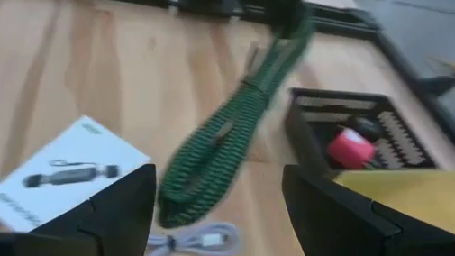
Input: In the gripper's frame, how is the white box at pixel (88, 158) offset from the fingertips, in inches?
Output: left: 4.2; down: 2.6; forward: 5.6
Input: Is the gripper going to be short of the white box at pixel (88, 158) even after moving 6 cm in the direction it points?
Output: yes
